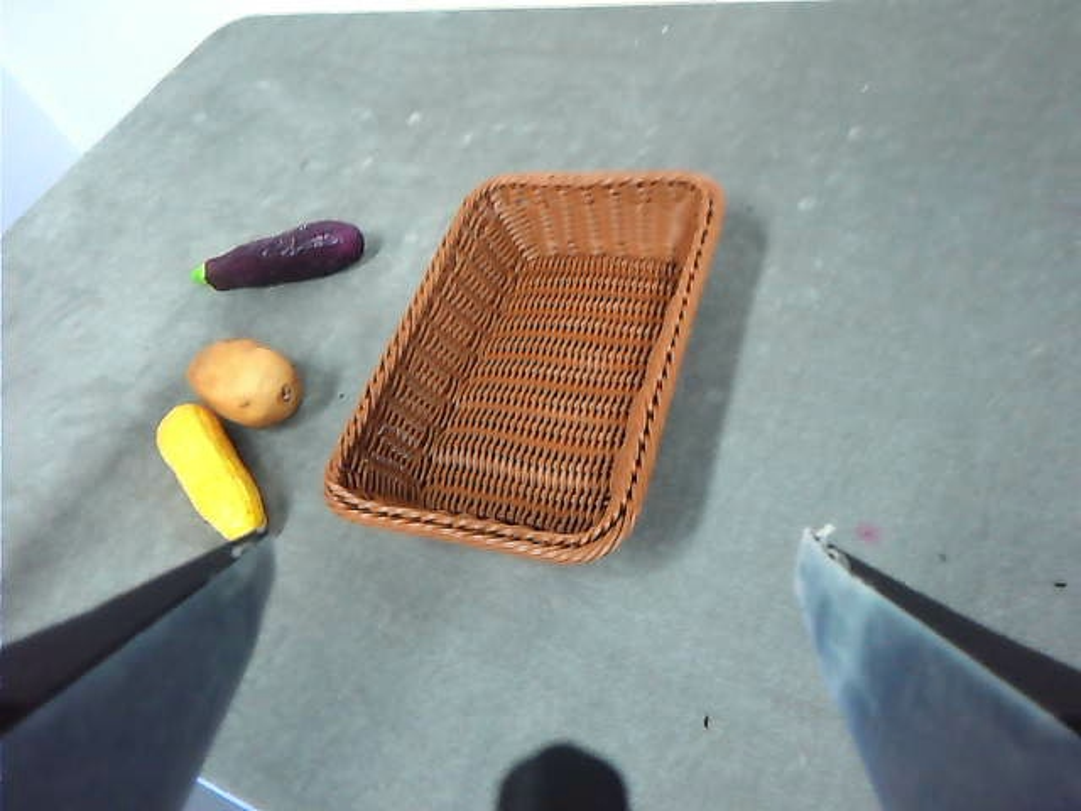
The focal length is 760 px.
Figure out the length of the orange-brown potato. A rough figure will do. Answer in a sentence.
The estimate for the length of the orange-brown potato is 3 inches.

Can you tell whether the orange-brown potato is broader than 1 inch?
Yes

Does the purple eggplant stretch wider than 3 inches?
No

